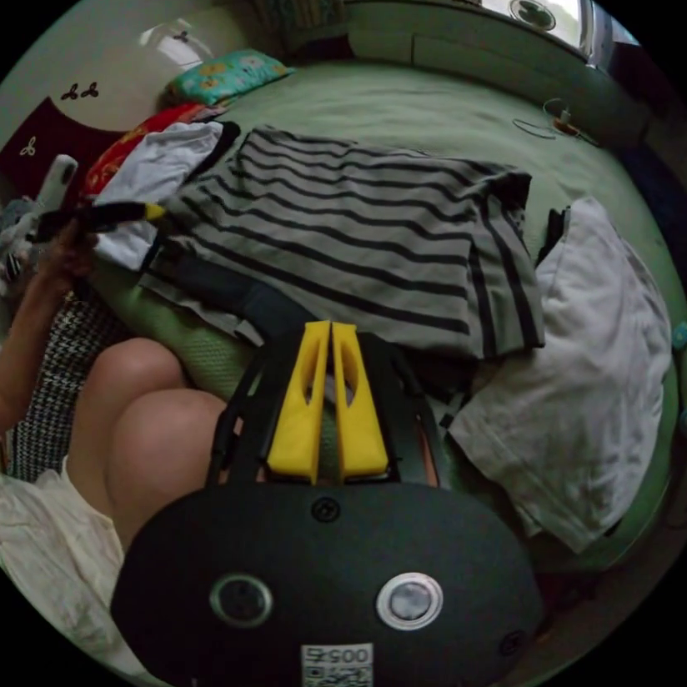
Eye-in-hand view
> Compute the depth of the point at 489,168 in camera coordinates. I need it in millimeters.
That's 264 millimeters.
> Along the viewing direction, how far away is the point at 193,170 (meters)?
Approximately 0.376 meters.
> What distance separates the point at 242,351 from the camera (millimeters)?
The depth is 285 millimeters.
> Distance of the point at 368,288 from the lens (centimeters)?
Maybe 25.8 centimeters.
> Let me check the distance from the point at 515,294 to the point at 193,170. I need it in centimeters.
My estimate is 65.2 centimeters.
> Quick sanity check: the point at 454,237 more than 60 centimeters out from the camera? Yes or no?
no
